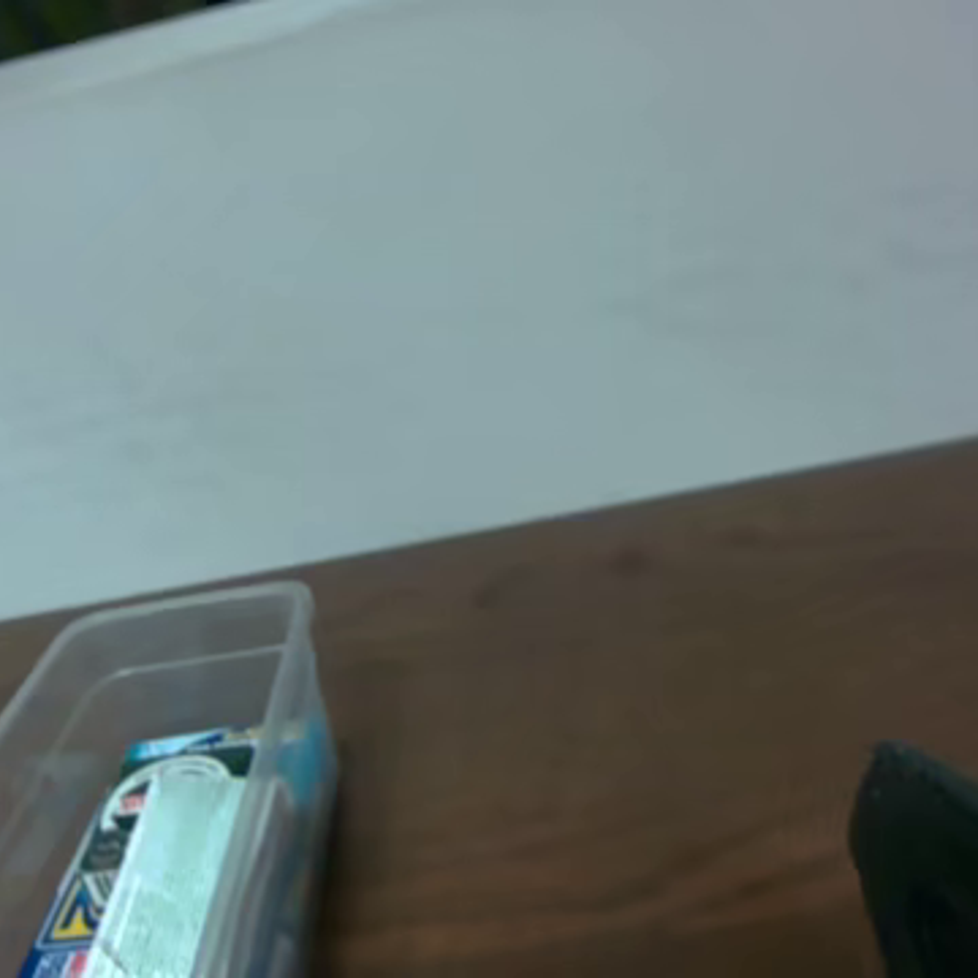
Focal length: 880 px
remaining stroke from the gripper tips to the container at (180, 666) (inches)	11.6
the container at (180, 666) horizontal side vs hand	left
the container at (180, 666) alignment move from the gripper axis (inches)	left 4.8 / down 7.8
